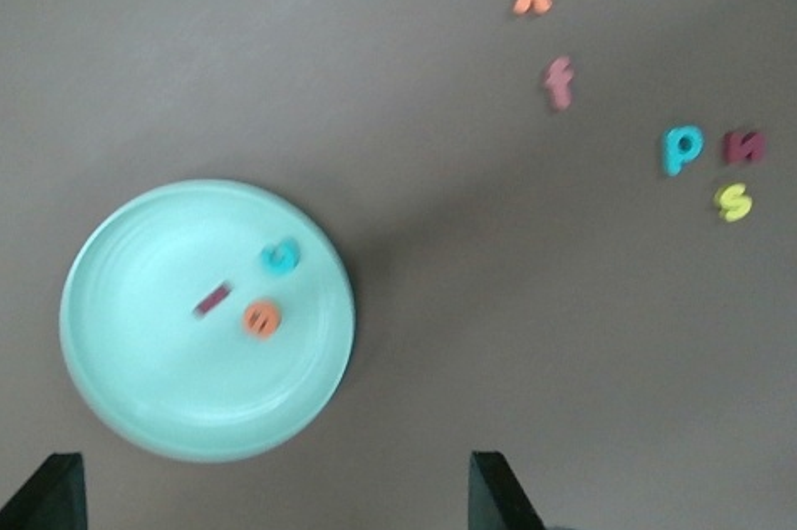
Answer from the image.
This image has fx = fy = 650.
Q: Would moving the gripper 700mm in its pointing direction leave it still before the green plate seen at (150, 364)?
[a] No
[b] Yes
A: [a] No
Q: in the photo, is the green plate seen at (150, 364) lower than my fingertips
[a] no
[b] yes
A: [a] no
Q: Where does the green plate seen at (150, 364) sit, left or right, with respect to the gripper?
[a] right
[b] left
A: [b] left
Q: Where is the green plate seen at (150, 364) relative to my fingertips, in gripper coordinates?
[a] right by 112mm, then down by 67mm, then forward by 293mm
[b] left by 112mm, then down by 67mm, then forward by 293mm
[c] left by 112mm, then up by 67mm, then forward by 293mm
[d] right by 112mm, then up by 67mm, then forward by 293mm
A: [b] left by 112mm, then down by 67mm, then forward by 293mm
